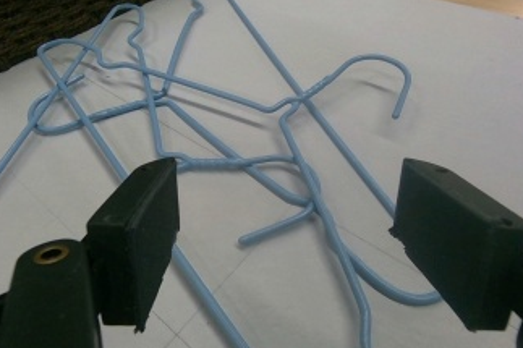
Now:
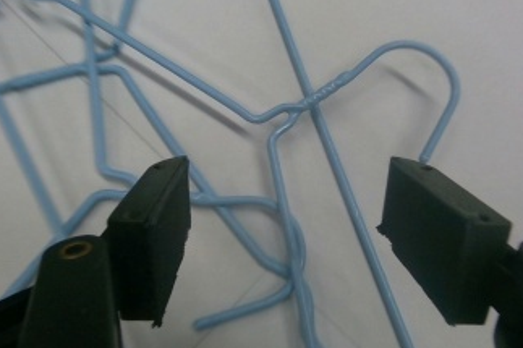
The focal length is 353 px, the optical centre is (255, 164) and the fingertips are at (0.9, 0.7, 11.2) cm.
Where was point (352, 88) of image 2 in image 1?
[334, 92]
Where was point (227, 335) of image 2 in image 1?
[266, 251]
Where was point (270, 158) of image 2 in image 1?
[283, 130]
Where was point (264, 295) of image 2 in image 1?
[293, 214]
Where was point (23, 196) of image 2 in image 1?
[102, 180]
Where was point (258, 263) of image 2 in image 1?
[284, 200]
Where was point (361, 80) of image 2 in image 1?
[340, 85]
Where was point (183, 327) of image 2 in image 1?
[229, 246]
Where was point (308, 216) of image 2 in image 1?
[319, 167]
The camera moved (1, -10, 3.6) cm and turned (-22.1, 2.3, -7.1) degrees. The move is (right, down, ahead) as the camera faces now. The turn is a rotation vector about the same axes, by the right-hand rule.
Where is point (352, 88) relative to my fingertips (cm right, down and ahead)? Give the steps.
In image 1: (334, 92)
Lens distortion: small
With the camera's turn undone = (334, 92) rotated by (22.1, -2.3, 7.1) degrees = (350, -57)
Shift in y = -57 - 88 = -145 px
Pixels from centre = -57 - 164 = -221 px
Depth = (focal length * move down - pixels from centre * move ahead) / shift = (353 * (-10) - (-221) * 3.6) / (-145) = (-3530 - (-795.6)) / (-145) = -2734.4 / (-145) = 18.9 cm
Right of the camera = (x - centre x) * depth / focal length = (352 - 255) * 18.9 / 353 = 5.2 cm
Down from the camera = (y - centre y) * depth / focal length = (88 - 164) * 18.9 / 353 = -4.1 cm
From the fingertips = (right, down, depth) - fingertips = (5.2, -4.1, 18.9) - (0.9, 0.7, 11.2) = (4.3, -4.8, 7.7) cm
Between the fingers? no
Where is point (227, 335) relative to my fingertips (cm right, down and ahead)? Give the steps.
In image 1: (266, 251)
Lens distortion: small
With the camera's turn undone = (266, 251) rotated by (22.1, -2.3, 7.1) degrees = (249, 113)
Shift in y = 113 - 335 = -222 px
Pixels from centre = 113 - 164 = -51 px
Depth = (focal length * move down - pixels from centre * move ahead) / shift = (353 * (-10) - (-51) * 3.6) / (-222) = (-3530 - (-183.6)) / (-222) = -3346.4 / (-222) = 15.1 cm
Right of the camera = (x - centre x) * depth / focal length = (227 - 255) * 15.1 / 353 = -1.2 cm
Down from the camera = (y - centre y) * depth / focal length = (335 - 164) * 15.1 / 353 = 7.3 cm
From the fingertips = (right, down, depth) - fingertips = (-1.2, 7.3, 15.1) - (0.9, 0.7, 11.2) = (-2.1, 6.6, 3.9) cm
Between the fingers? no
